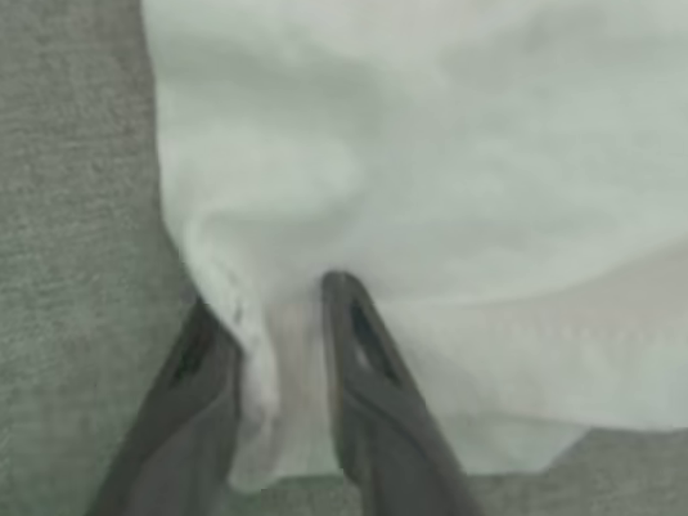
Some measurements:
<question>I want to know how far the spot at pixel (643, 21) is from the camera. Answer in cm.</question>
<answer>approximately 9.2 cm</answer>
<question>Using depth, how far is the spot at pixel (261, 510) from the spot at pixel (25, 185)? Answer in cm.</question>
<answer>approximately 5.8 cm</answer>
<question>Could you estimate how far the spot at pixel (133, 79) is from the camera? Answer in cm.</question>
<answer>approximately 8.1 cm</answer>
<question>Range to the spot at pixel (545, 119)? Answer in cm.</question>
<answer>approximately 9.3 cm</answer>
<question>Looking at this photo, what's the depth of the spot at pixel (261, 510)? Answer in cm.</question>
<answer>approximately 9.4 cm</answer>
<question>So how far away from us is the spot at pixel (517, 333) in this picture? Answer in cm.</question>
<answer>approximately 9.6 cm</answer>
